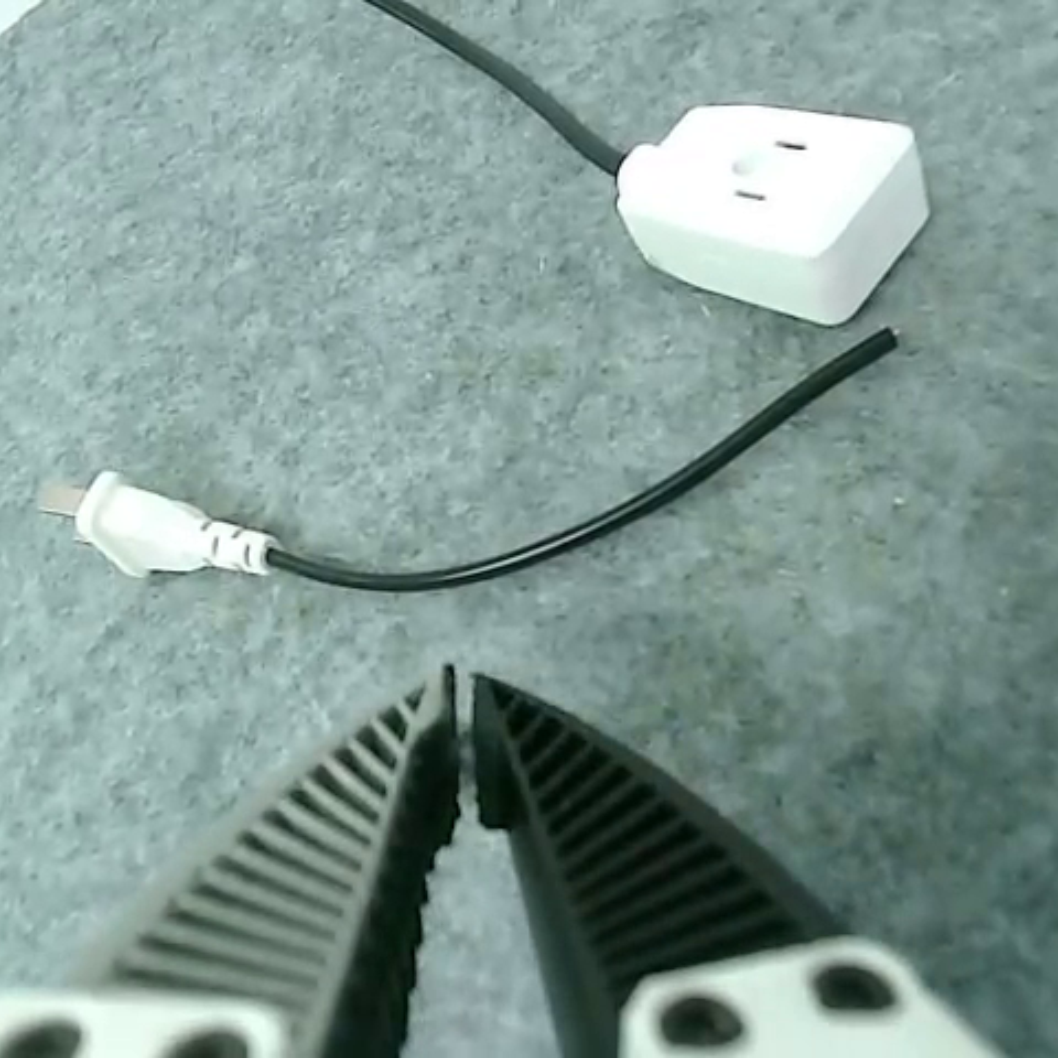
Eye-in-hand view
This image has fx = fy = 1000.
Suppose a detector swapped the horizontal pixel positions of the loose two-prong plug and the white outlet socket, with x growing rightward. Would the x-value it gives the loose two-prong plug be too small or too large?
(1) too small (2) too large

(2) too large

Mirror the photo across its vertical centre line. From the white outlet socket, which way is the loose two-prong plug now, right or left?
(1) left (2) right

(2) right

In a Cartesian frame with y pointing up over the image, would subtracting the y of the white outlet socket from the y of the loose two-prong plug give a negative or positive number?
(1) negative (2) positive

(1) negative

